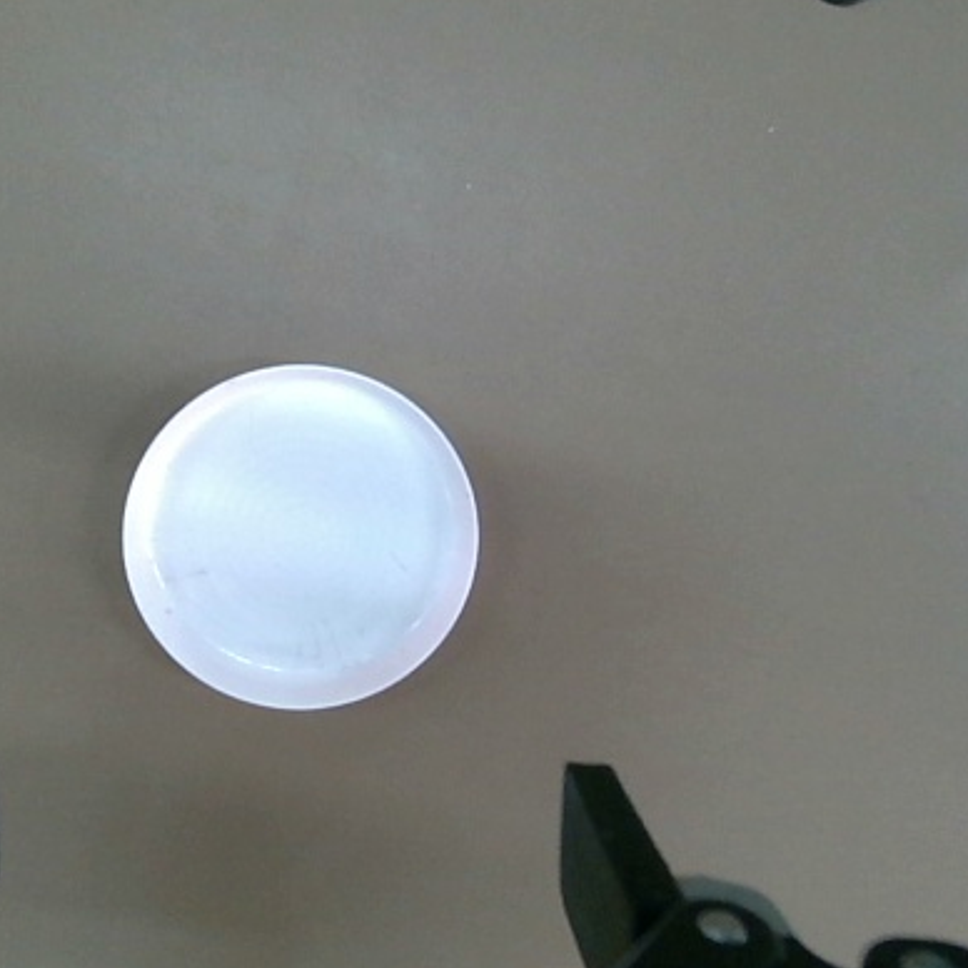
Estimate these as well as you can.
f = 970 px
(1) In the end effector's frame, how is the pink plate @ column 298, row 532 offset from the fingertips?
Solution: 1.4 cm left / 3.3 cm down / 35.3 cm forward.
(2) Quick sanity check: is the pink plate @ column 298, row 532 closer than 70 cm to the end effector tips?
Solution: Yep.
